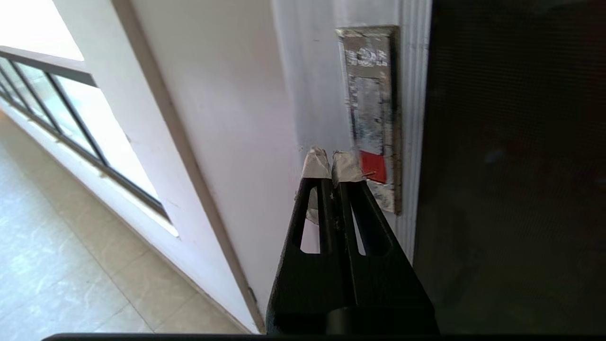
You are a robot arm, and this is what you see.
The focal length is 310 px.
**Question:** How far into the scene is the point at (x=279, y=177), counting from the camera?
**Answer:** 58.5 cm.

